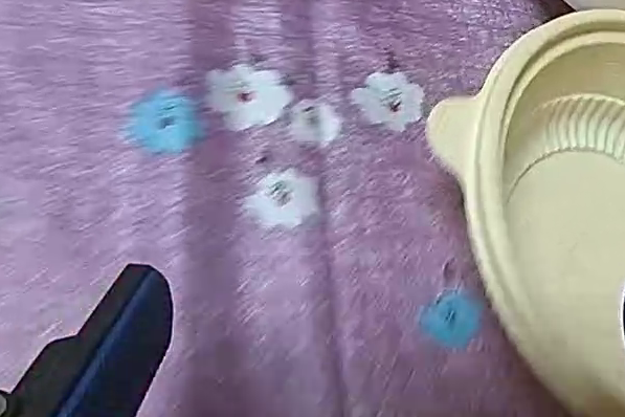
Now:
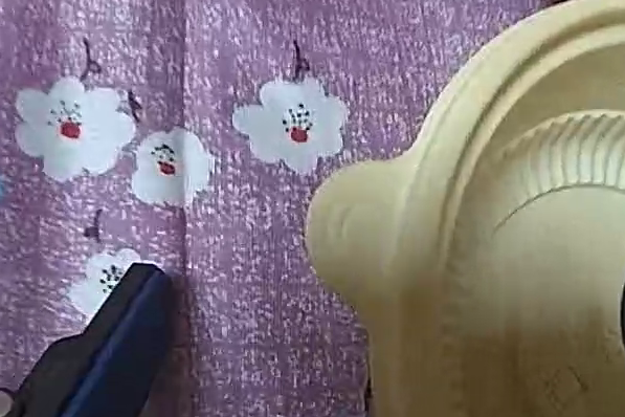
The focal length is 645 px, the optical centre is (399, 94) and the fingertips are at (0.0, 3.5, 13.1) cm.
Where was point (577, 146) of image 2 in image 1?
[575, 120]
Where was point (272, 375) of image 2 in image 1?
[384, 257]
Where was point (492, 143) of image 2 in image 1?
[518, 108]
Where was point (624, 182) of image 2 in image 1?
[609, 148]
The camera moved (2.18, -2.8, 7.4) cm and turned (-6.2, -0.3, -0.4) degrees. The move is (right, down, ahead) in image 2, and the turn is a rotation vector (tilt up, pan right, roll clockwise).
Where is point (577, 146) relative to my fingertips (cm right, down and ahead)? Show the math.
Same point in image 1: (575, 120)
Lens distortion: small
Without the rotation = (575, 120) rotated by (6.2, 0.3, 0.4) degrees = (579, 51)
Disparity in y = 51 - 146 = -95 px
Pixels from centre = 51 - 94 = -43 px
Depth = (focal length · move down - pixels from centre · move ahead) / disparity = (645 · (-2.8) - (-43) · 7.4) / (-95) = (-1806 - (-318.2)) / (-95) = -1487.8 / (-95) = 15.7 cm
Right of the camera ≈ 4.5 cm
Down from the camera ≈ 1.3 cm
From the fingertips = (right, down, depth) - fingertips = (4.5, 1.3, 15.7) - (0.0, 3.5, 13.1) = (4.5, -2.2, 2.6) cm
Is that point where the fingertips would close? no
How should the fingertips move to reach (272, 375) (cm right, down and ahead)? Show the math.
Same point in image 1: (384, 257)
Lens distortion: too large to triangulate
Depth by eye ≈ 11.8 cm
Right of the camera ≈ -2.5 cm
Down from the camera ≈ 5.6 cm
From the fingertips = (right, down, depth) - fingertips = (-2.5, 5.6, 11.8) - (0.0, 3.5, 13.1) = (-2.5, 2.1, -1.3) cm
Is that point where the fingertips would close? maybe
